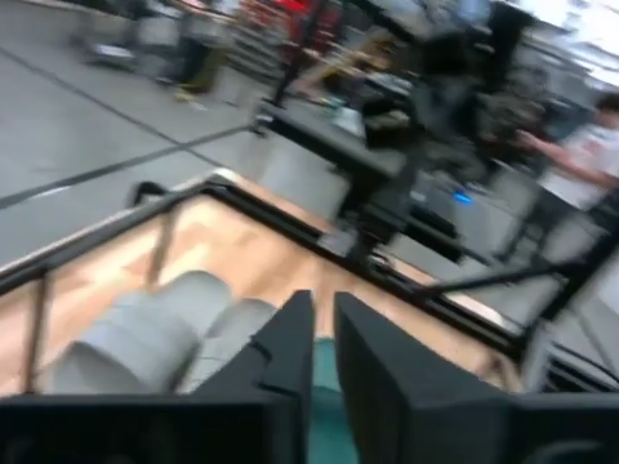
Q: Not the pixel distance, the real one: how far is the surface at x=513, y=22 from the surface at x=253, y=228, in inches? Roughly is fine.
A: 21
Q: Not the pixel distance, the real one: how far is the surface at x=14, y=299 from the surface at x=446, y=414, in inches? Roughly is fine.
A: 22
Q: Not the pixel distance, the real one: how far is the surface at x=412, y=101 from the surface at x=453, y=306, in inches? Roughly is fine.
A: 20
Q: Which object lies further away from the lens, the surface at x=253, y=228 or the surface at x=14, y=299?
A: surface at x=253, y=228
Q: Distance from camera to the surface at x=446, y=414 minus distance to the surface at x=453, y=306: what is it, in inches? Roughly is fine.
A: -31
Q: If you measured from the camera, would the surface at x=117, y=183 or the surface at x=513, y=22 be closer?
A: surface at x=513, y=22
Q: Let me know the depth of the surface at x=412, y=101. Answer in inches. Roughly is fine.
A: 18
